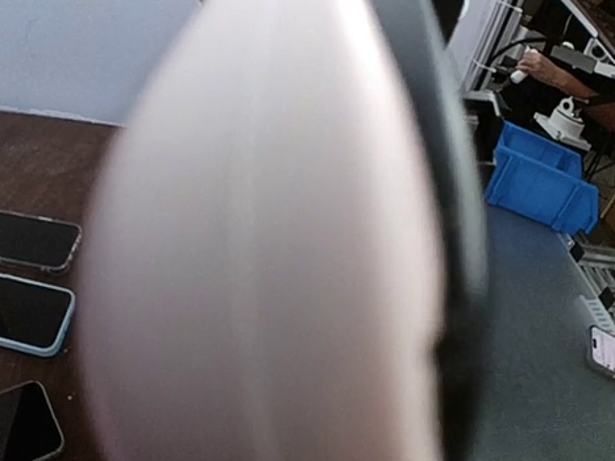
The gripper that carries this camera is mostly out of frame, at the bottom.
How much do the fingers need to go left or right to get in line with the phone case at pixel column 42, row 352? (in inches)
Left by 11.0 in.
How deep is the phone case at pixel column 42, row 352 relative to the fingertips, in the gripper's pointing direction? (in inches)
6.7 in.
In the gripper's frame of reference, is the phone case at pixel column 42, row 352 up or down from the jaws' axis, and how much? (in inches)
Down by 5.7 in.
